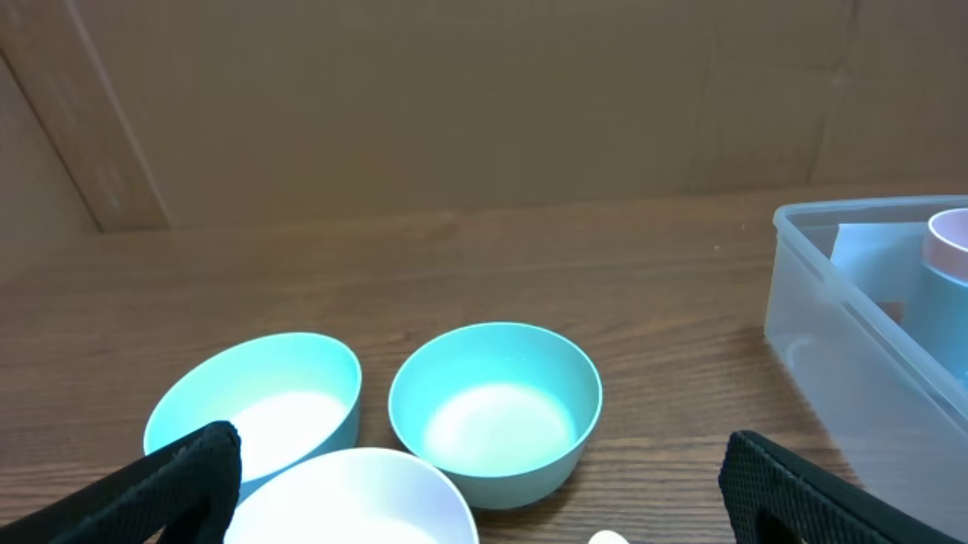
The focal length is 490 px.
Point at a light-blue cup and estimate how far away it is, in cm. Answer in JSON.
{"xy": [495, 392], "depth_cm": 33.2}
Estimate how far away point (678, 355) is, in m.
0.36
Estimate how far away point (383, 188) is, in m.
0.60
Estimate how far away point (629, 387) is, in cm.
33.3
